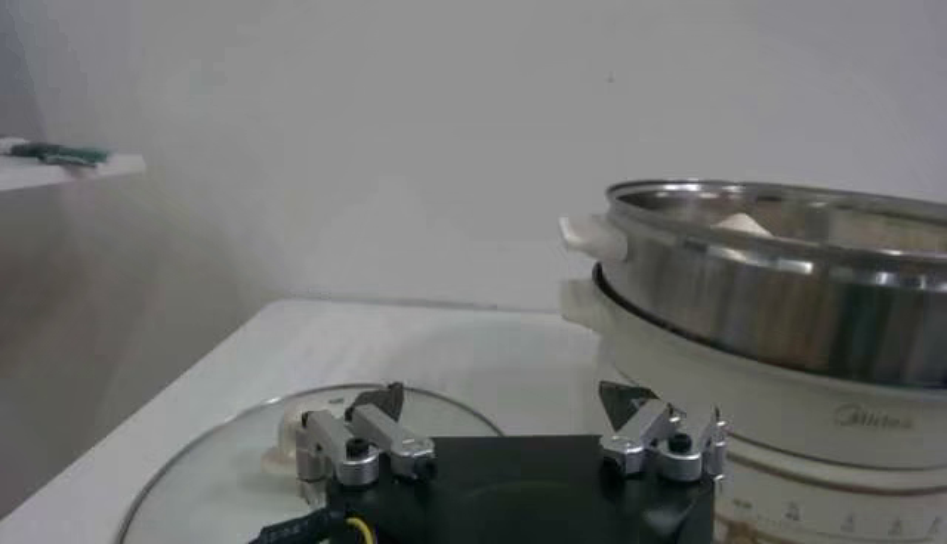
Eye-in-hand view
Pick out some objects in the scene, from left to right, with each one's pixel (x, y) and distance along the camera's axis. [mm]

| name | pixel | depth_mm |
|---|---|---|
| glass pot lid | [224, 487] | 361 |
| white electric cooker | [716, 293] | 283 |
| white food piece | [743, 222] | 434 |

